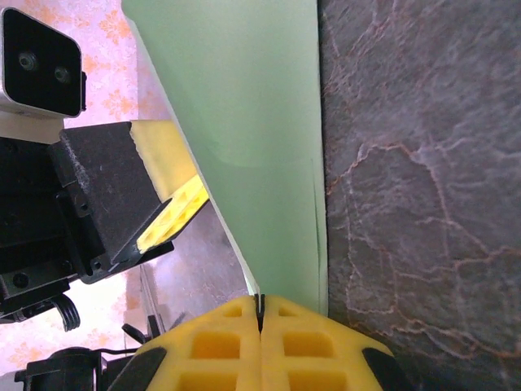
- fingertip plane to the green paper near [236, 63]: 3.8 centimeters
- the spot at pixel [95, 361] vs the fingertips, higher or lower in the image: lower
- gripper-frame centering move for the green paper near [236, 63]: left 0.9 centimeters; up 6.6 centimeters
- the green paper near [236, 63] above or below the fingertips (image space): above
